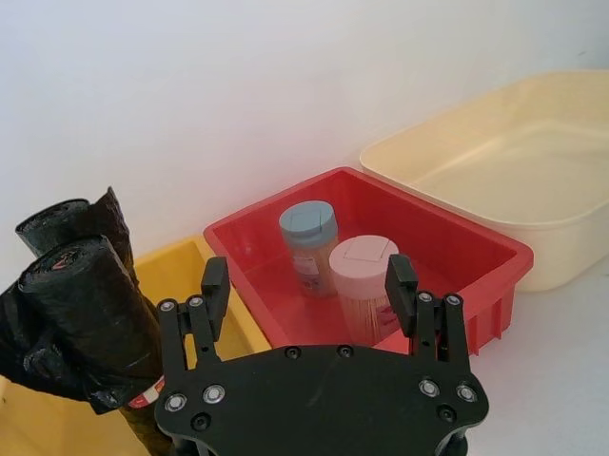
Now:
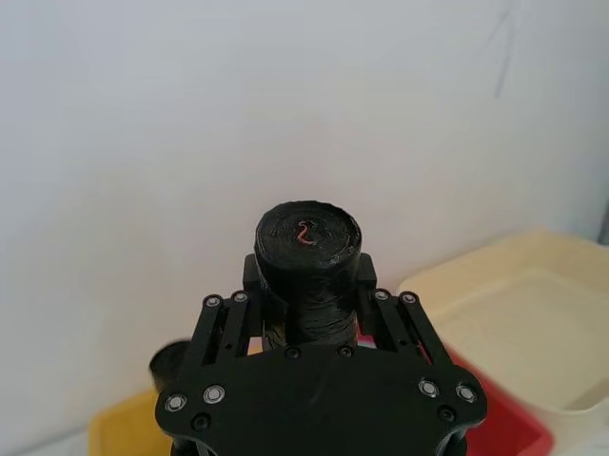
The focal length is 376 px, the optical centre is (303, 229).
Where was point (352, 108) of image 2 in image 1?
out of view
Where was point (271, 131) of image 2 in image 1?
[147, 14]
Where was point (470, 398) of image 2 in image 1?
on the gripper
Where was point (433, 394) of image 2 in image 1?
on the gripper
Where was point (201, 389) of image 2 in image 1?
on the gripper
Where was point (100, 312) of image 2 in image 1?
[16, 248]
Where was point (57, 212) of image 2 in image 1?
out of view
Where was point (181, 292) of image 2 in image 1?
hidden
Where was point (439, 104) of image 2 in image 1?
out of view
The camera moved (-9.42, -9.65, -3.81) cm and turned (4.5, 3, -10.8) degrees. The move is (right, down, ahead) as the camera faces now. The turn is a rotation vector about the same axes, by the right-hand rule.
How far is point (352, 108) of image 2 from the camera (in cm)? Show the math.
Match in image 1: out of view, so can't triangulate
Estimated depth ≈ 43.0 cm
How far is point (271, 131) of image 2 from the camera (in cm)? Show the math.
Match in image 1: (147, 14)
Lens distortion: small
Without the rotation = (147, 14) rotated by (-4.5, -3, 10.8) degrees = (171, 21)
Disparity in y = 21 − 131 = -110 px
Pixels from centre = 21 − 229 = -208 px
Depth = (focal length × move down − pixels from centre × move ahead) ÷ disparity = (376 × (-9.65) − (-208) × (-3.81)) ÷ (-110) = (-3628.4 − 792.48) ÷ (-110) = -4420.88 ÷ (-110) = 40.2 cm
